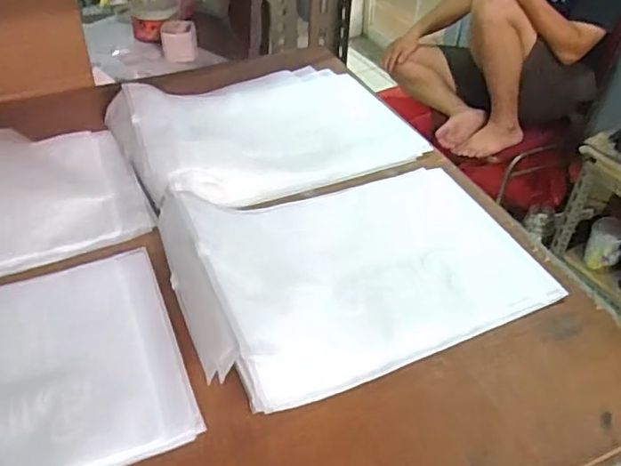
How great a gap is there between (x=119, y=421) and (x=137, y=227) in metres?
0.18

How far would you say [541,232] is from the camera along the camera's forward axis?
2.23 m

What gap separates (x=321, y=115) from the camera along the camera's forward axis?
663 millimetres

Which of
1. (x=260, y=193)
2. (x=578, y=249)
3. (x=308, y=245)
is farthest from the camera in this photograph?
(x=578, y=249)

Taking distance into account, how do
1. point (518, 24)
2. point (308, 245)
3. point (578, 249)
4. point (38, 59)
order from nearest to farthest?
1. point (308, 245)
2. point (38, 59)
3. point (518, 24)
4. point (578, 249)

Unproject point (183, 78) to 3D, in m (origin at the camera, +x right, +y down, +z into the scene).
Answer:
(-0.152, -0.185, 0.746)

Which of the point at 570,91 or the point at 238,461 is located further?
the point at 570,91

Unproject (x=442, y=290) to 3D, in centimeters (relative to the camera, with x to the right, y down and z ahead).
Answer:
(10.1, 4.4, 47.4)

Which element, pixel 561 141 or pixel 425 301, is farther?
pixel 561 141

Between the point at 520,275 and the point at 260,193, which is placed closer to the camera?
the point at 520,275

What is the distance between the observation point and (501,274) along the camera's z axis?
18.96 inches

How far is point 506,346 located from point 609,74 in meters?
2.19

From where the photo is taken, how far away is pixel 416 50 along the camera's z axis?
232.3 cm

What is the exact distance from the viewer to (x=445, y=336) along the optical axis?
1.455 ft

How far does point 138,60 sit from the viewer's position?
3.250 feet

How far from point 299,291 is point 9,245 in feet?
0.82

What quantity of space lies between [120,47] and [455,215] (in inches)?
28.29

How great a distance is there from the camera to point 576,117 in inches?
92.28

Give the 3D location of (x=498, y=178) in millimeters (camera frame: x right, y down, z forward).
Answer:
(685, -199, 2264)

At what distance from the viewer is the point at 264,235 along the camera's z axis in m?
0.48

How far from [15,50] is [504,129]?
172.6 centimetres

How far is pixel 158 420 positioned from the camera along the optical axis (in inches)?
15.24

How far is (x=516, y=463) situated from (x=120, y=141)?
0.46 m
